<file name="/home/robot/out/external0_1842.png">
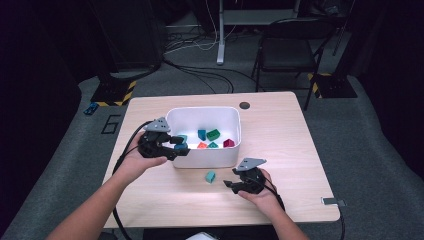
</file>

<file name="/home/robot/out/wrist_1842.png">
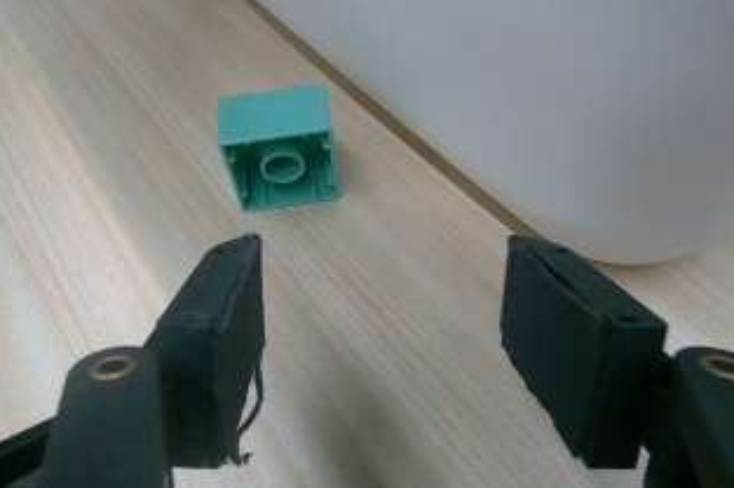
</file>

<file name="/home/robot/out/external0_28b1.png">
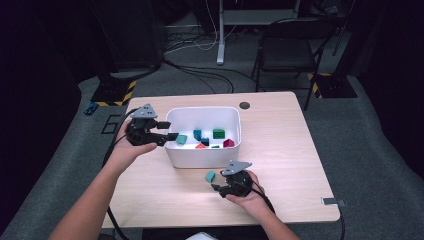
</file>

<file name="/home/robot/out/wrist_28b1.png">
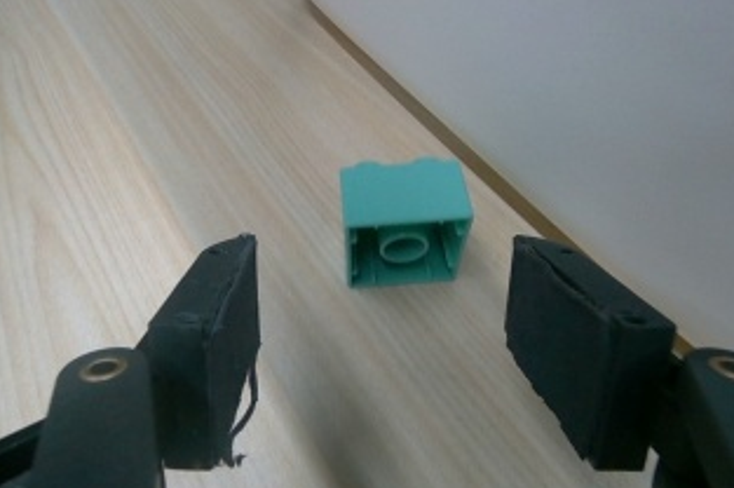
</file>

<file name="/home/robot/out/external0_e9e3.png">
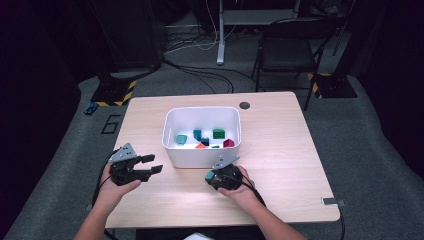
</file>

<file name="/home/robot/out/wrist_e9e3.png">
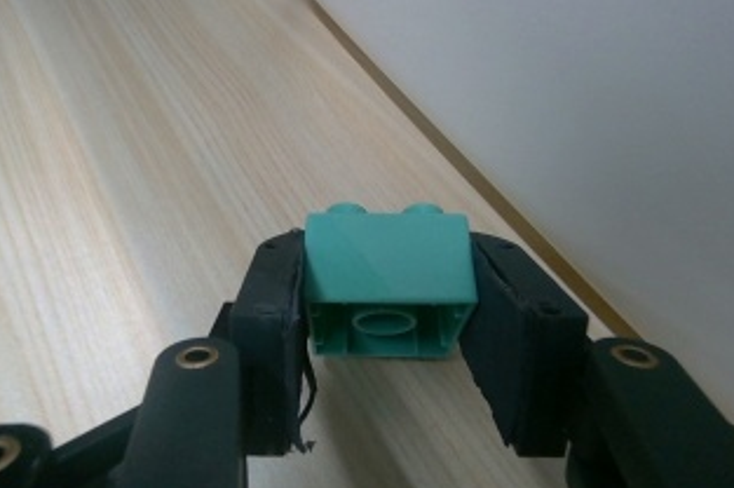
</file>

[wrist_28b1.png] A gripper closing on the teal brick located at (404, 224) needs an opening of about 0.03m.
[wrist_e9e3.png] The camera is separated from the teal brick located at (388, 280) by 0.08m.
